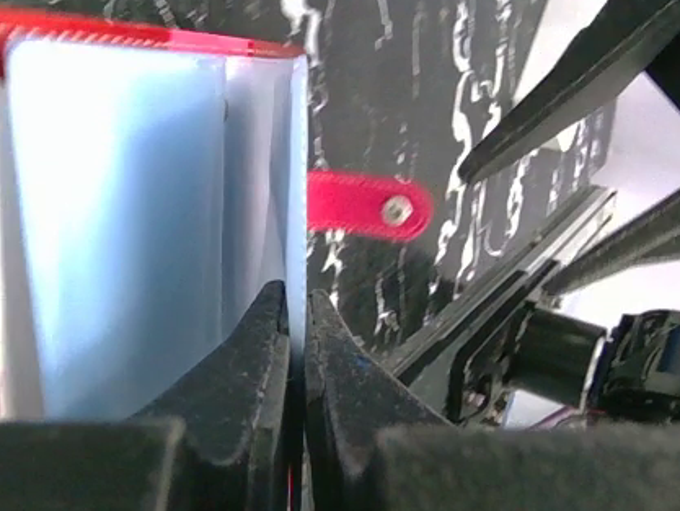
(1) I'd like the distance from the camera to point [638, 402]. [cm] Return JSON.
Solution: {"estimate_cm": 45.7}
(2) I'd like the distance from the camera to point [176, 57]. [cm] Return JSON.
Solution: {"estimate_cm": 12.6}
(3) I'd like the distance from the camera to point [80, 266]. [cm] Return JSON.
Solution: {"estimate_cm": 11.9}
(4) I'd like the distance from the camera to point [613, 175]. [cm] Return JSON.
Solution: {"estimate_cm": 73.5}
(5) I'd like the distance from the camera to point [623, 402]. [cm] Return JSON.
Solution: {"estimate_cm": 46.3}
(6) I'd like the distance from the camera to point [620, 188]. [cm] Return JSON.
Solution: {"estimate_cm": 73.8}
